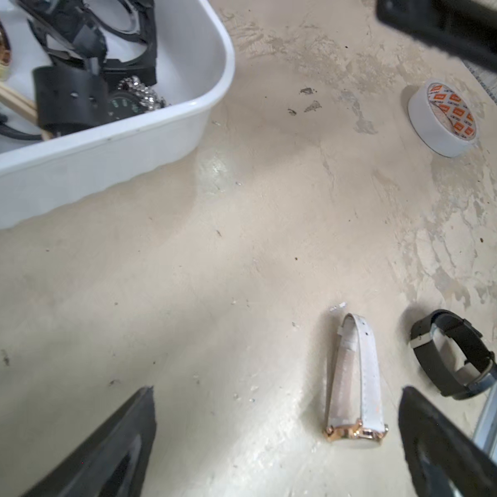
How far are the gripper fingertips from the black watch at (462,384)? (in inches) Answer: About 6.4 in straight-line.
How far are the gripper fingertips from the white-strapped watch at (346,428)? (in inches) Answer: About 3.5 in straight-line.
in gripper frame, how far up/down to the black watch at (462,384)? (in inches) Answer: It's 3.1 in down in the gripper's frame.
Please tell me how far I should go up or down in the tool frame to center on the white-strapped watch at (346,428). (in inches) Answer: It's 2.8 in down in the gripper's frame.
